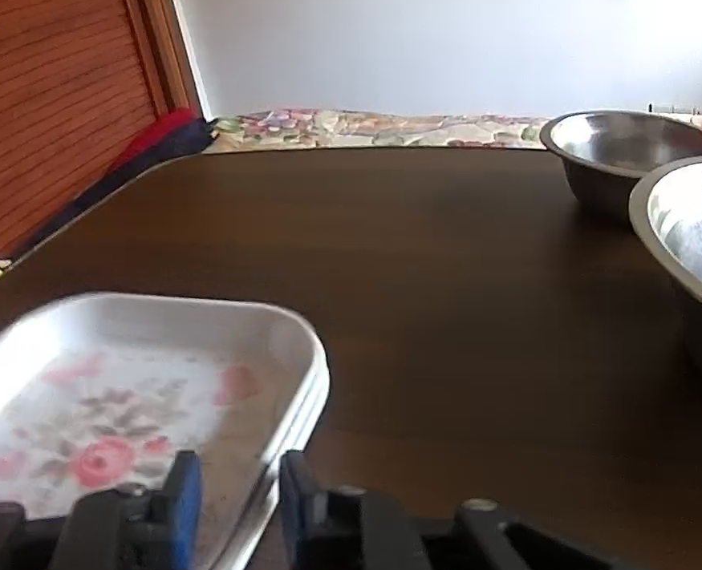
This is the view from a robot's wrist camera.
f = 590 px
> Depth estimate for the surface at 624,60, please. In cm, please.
180.2
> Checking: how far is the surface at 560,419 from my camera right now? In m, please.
0.206
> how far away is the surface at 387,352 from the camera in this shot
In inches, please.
10.0
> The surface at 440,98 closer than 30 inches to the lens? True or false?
False.
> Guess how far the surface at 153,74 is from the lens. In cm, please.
127.7
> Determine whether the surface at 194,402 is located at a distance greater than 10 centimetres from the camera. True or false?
True.
